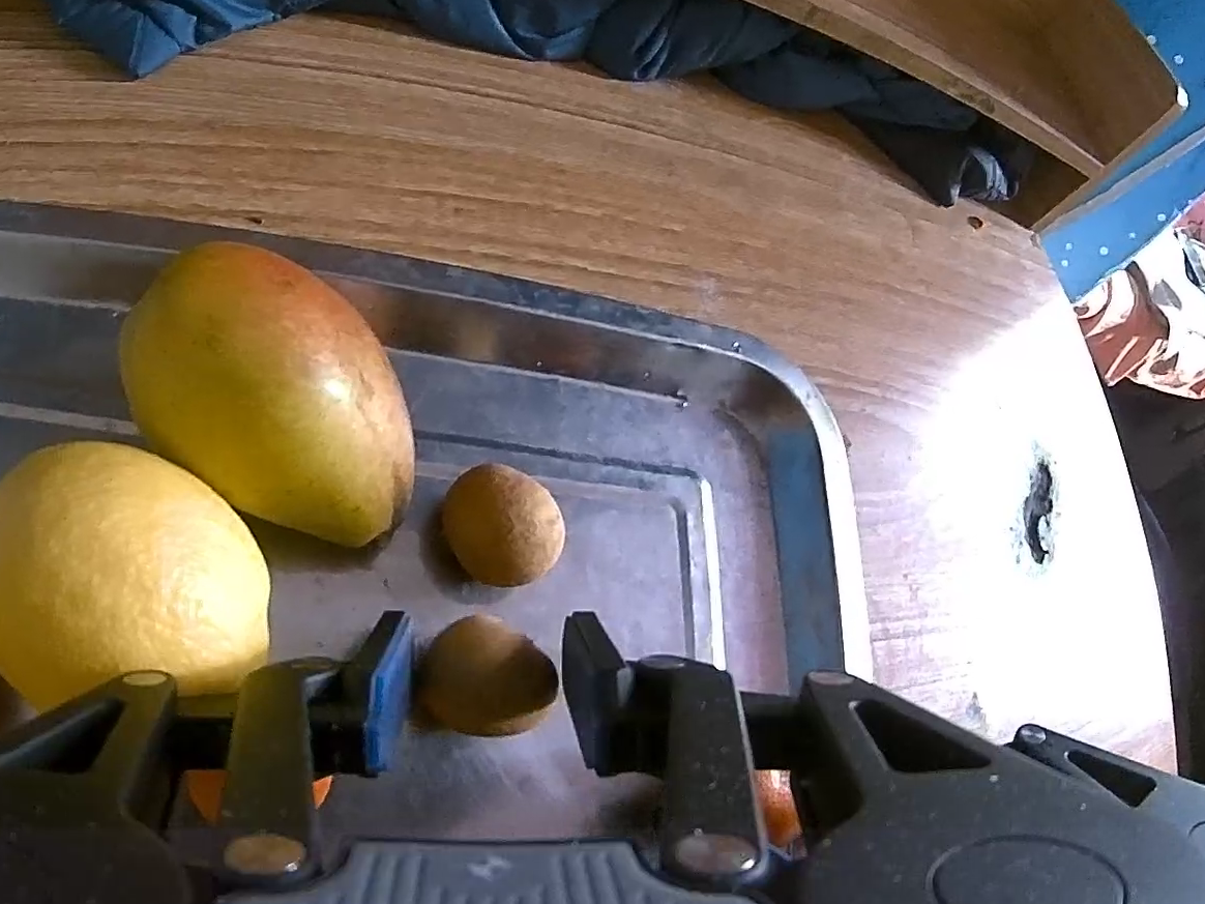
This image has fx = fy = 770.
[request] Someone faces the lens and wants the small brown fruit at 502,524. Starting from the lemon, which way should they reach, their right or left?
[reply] left
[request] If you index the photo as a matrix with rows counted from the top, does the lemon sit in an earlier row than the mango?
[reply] no
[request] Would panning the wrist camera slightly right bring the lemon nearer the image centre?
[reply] no
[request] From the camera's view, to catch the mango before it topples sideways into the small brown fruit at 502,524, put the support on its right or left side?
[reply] right
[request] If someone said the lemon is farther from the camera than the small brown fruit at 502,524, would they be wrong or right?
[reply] wrong
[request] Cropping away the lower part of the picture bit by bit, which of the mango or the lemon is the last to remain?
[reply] the mango
